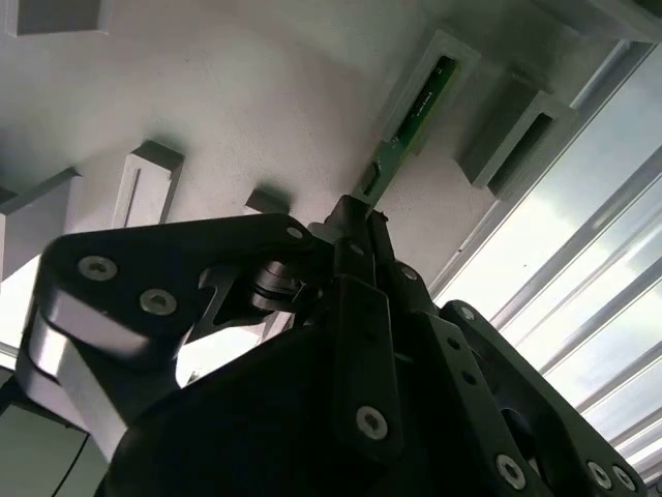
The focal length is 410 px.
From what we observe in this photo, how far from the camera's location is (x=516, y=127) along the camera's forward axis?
130 millimetres

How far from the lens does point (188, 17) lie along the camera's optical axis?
137mm

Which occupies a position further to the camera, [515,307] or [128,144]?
[515,307]

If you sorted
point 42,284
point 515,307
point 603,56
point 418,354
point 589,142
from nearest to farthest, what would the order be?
point 42,284
point 418,354
point 603,56
point 589,142
point 515,307

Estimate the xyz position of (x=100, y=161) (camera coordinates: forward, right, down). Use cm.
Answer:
(16.7, -9.4, -3.5)

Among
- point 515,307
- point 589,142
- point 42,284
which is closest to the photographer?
point 42,284

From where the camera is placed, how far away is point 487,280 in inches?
7.63

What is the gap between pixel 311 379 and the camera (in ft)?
0.257

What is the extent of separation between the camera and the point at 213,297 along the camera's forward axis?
10.0 cm

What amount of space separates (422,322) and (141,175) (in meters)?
0.120

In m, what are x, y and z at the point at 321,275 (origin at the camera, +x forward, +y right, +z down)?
(0.120, -0.002, 0.009)

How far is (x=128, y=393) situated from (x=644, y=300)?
223 millimetres

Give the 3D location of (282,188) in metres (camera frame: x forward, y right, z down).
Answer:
(0.167, -0.019, -0.023)

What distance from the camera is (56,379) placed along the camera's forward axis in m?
0.078

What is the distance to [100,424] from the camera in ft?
0.221

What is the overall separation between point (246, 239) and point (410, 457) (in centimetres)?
6.2

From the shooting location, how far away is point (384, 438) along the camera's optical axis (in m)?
0.064

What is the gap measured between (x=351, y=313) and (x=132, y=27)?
12.6cm

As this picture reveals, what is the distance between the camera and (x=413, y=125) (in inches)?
5.19

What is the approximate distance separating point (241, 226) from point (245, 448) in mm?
60

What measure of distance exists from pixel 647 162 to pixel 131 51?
19.9 centimetres

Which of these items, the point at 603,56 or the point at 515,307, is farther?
the point at 515,307
